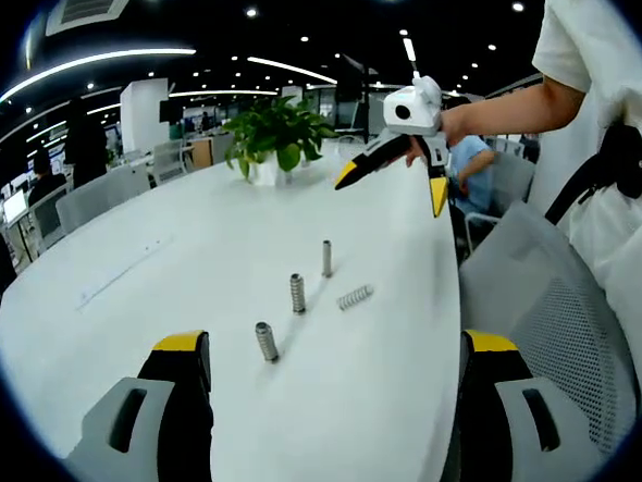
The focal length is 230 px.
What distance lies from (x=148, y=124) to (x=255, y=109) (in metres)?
5.334

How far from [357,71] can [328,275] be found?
2005 mm

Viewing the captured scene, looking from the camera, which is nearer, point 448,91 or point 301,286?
point 301,286

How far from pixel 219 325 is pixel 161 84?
6268 millimetres

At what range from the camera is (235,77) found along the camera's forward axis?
4.777 meters

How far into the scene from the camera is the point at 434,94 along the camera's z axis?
23.0cm

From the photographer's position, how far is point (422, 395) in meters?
0.176

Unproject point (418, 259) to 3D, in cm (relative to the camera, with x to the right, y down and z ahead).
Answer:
(17.1, 3.3, 37.9)

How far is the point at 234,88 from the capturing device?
5075mm

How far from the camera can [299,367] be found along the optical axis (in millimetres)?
217

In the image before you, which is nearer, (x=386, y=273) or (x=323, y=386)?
(x=323, y=386)

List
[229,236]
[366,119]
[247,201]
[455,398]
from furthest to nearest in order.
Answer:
[366,119] → [247,201] → [229,236] → [455,398]

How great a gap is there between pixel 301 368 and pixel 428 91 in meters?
0.367

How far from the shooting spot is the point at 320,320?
0.274m

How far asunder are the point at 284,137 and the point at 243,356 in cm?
59.9

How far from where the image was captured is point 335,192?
687mm

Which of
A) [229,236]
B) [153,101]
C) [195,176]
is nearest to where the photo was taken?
[229,236]

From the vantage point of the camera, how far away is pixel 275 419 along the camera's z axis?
0.163 m

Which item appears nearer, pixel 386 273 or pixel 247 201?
pixel 386 273

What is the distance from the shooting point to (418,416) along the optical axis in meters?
0.157

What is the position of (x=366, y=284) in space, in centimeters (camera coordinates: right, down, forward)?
(6.6, 6.4, 32.8)

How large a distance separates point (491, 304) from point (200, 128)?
662.9 centimetres

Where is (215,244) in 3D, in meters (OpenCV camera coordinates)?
(-0.212, 0.007, 0.431)
